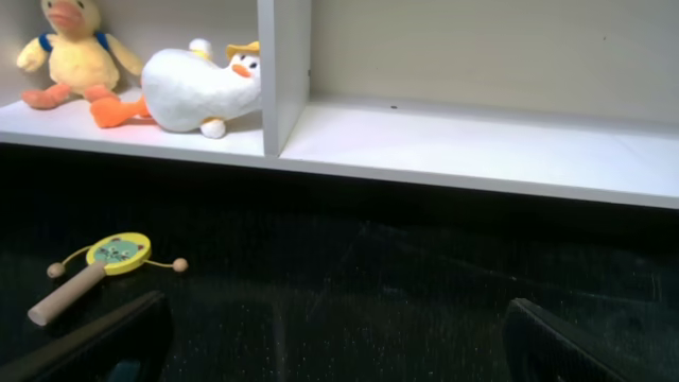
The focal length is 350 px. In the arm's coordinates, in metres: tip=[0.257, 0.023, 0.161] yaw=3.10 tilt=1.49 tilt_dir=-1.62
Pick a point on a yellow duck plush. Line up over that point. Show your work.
Yellow duck plush: pixel (79, 48)
Where the gripper would land: below the picture
Gap right in the picture: about -0.289 m
Gap up in the picture: about 0.331 m
Picture right, in the arm's axes = (cos(yaw), sin(yaw)) = (cos(3.10), sin(3.10)) = (-0.999, 0.042)
Picture up, in the arm's axes = (-sin(yaw), cos(yaw)) = (-0.042, -0.999)
Move = gap right * picture right + gap up * picture up = -0.289 * (-0.999, 0.042) + 0.331 * (-0.042, -0.999) = (0.275, -0.343) m
New position = tip + move = (0.257, 0.023) + (0.275, -0.343) = (0.532, -0.320) m
Distance to move = sqrt(0.275^2 + (-0.343)^2) = 0.440 m
Already lined up (within 0.02 m)? 0.440 >= 0.02, so no
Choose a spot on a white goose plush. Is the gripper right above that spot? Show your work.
White goose plush: pixel (198, 94)
Where the gripper would land: below the picture
Gap right in the picture: about -0.133 m
Gap up in the picture: about 0.251 m
Picture right, in the arm's axes = (cos(yaw), sin(yaw)) = (cos(3.10), sin(3.10)) = (-0.999, 0.042)
Picture up, in the arm's axes = (-sin(yaw), cos(yaw)) = (-0.042, -0.999)
Move = gap right * picture right + gap up * picture up = -0.133 * (-0.999, 0.042) + 0.251 * (-0.042, -0.999) = (0.122, -0.256) m
New position = tip + move = (0.257, 0.023) + (0.122, -0.256) = (0.379, -0.233) m
Distance to move = sqrt(0.122^2 + (-0.256)^2) = 0.284 m
Lined up (within 0.02 m)? 0.284 >= 0.02, so no
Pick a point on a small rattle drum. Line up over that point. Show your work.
Small rattle drum: pixel (119, 254)
Where the gripper would land: below the picture
Gap right in the picture: about -0.192 m
Gap up in the picture: about 0.157 m
Picture right, in the arm's axes = (cos(yaw), sin(yaw)) = (cos(3.10), sin(3.10)) = (-0.999, 0.042)
Picture up, in the arm's axes = (-sin(yaw), cos(yaw)) = (-0.042, -0.999)
Move = gap right * picture right + gap up * picture up = -0.192 * (-0.999, 0.042) + 0.157 * (-0.042, -0.999) = (0.185, -0.165) m
New position = tip + move = (0.257, 0.023) + (0.185, -0.165) = (0.442, -0.142) m
Distance to move = sqrt(0.185^2 + (-0.165)^2) = 0.248 m
Already lined up (within 0.02 m)? 0.248 >= 0.02, so no
